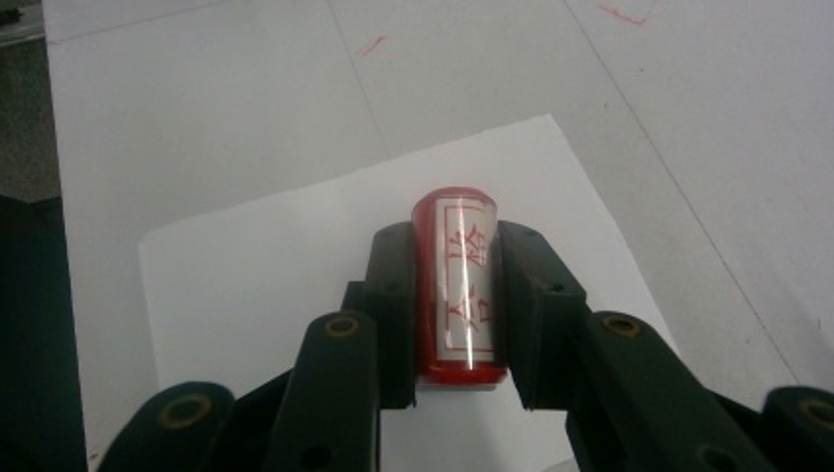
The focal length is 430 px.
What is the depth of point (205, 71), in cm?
15.7
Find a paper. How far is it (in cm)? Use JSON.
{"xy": [250, 266], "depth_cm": 13.2}
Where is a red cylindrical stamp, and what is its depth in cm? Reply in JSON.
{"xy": [453, 217], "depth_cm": 9.9}
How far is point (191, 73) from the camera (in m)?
0.157
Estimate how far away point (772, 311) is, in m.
0.134
